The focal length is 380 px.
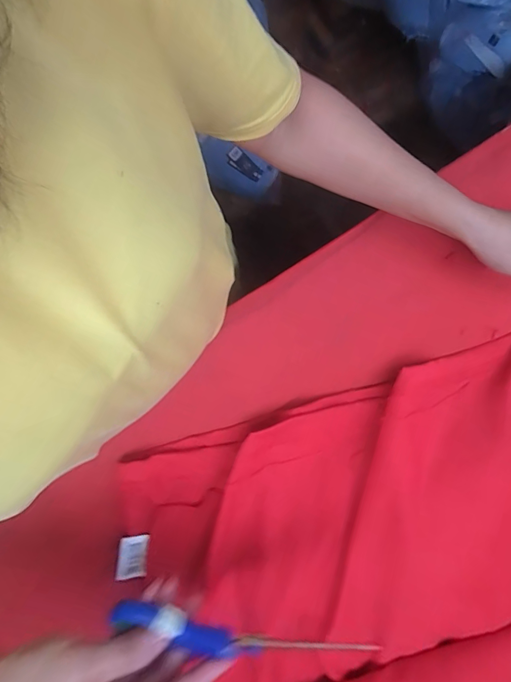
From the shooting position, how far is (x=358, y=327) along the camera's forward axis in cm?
40.2

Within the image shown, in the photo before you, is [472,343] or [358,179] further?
[472,343]

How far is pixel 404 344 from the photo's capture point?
38.9 cm

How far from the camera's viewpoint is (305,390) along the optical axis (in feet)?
1.28

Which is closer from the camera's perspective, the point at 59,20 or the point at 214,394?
the point at 59,20

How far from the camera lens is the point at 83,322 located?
0.716 feet

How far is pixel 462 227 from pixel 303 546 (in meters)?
0.33

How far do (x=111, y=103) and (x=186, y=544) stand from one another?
0.37 metres

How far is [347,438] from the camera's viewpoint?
1.233ft

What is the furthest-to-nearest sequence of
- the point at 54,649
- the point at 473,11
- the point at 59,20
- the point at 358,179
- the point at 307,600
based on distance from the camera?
the point at 473,11 → the point at 307,600 → the point at 358,179 → the point at 54,649 → the point at 59,20

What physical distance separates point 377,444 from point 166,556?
0.22 metres

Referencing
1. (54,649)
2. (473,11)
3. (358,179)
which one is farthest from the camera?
(473,11)

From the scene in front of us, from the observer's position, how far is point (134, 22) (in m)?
0.16

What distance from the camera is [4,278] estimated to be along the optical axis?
0.587ft

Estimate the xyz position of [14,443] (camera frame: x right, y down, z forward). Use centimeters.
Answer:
(-12.1, 4.9, 23.0)

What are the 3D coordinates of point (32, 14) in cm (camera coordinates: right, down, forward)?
(-7.6, -11.4, 13.1)

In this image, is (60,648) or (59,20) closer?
(59,20)

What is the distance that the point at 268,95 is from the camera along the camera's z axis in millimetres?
244

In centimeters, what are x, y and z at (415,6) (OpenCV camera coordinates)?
(49.1, -103.3, 97.4)

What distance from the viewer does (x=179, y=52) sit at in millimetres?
190

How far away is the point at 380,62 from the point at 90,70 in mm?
1467

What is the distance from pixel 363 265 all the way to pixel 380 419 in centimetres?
16.4

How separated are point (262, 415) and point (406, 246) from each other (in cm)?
23.7
